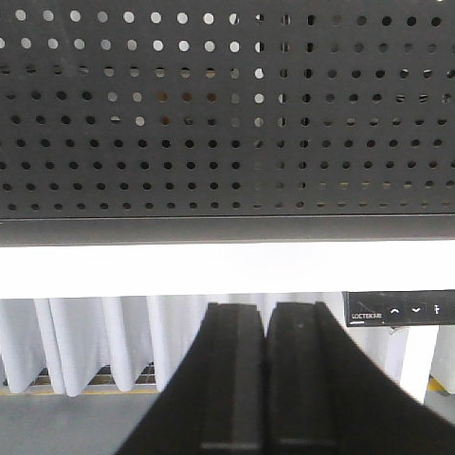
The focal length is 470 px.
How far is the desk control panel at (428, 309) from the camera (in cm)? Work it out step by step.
Real size: about 2.6 cm
Opposite edges: (428, 291), (428, 324)
Size in the image = 324 - 291 = 33 px
Distance from the camera = focal length * real size / size in the image = 470 * 2.6 / 33 = 37.0 cm
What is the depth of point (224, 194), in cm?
35.1
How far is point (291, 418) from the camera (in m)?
0.072
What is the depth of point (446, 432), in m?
0.066
